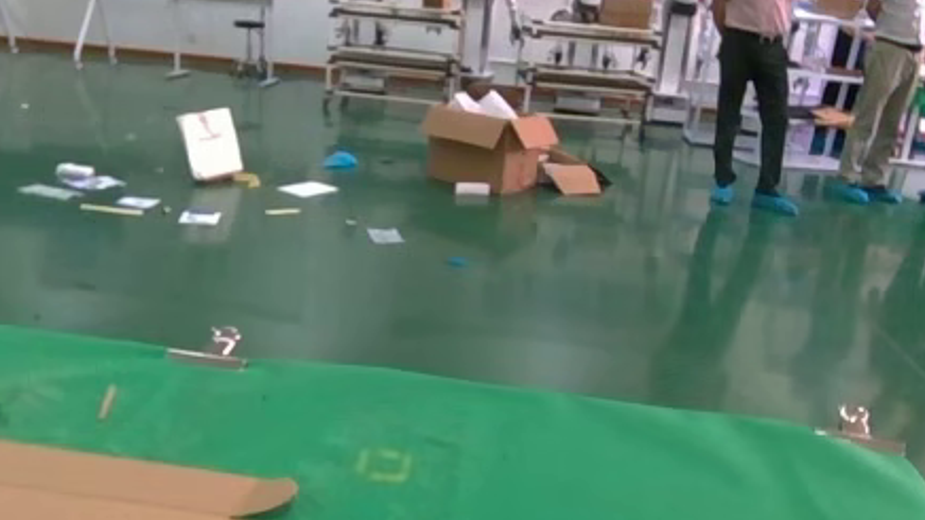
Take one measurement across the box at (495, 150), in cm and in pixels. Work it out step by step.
Real size: about 58.5 cm
Opposite edges: (429, 143), (539, 156)
Size in the image = sqrt((539 - 429)^2 + (156 - 143)^2) = 111 px
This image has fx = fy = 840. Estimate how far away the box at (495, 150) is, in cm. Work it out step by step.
Depth = focal length * real size / size in the image = 840 * 58.5 / 111 = 442.7 cm
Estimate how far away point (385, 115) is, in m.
5.920
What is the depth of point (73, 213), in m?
3.534
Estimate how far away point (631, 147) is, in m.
5.748
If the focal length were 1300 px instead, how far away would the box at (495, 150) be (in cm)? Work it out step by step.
Depth = focal length * real size / size in the image = 1300 * 58.5 / 111 = 685.1 cm
